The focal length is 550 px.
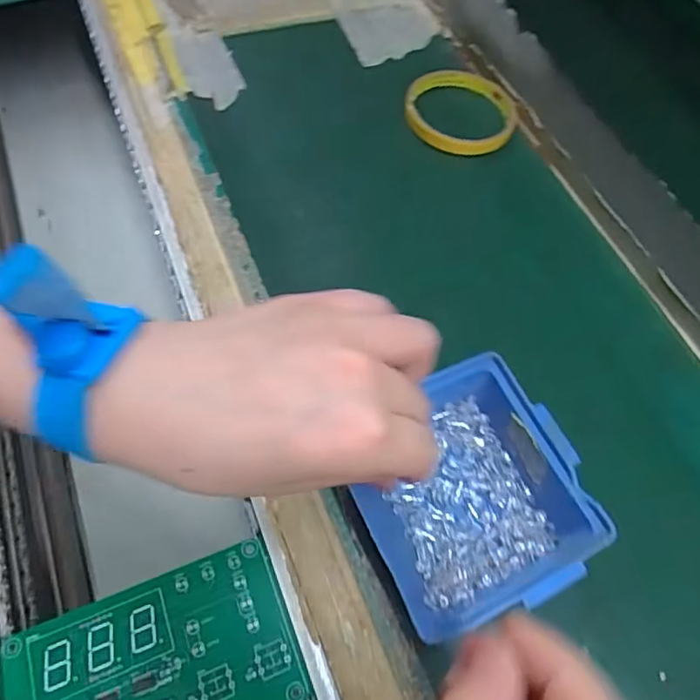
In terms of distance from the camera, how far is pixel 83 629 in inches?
10.10

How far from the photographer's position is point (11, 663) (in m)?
0.249

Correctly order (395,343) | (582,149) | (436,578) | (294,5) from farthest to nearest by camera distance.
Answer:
(294,5) > (582,149) > (436,578) > (395,343)

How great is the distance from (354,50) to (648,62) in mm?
1722

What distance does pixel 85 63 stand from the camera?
1.818 feet

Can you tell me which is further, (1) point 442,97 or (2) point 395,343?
(1) point 442,97

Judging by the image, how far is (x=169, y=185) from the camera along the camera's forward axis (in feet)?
1.228

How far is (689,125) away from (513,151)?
182.3cm

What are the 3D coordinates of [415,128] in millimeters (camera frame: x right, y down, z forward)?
(49, -164, 407)

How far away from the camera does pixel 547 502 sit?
10.90 inches

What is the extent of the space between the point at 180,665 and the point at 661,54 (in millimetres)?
2068

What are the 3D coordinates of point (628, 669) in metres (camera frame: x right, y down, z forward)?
(0.129, 0.148, 0.255)

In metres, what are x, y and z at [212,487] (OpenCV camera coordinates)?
(-0.047, 0.047, 0.189)

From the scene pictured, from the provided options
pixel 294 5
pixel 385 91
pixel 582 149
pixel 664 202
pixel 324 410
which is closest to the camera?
pixel 324 410

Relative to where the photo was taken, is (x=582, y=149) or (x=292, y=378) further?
(x=582, y=149)

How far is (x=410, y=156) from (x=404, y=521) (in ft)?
0.881

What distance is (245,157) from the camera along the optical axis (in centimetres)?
40.1

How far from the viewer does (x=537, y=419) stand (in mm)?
258

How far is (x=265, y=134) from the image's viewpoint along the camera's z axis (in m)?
0.407

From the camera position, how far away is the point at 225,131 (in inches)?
16.12

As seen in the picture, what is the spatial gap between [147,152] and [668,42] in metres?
1.861

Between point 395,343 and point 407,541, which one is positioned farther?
point 407,541

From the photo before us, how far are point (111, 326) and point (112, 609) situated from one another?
0.158m
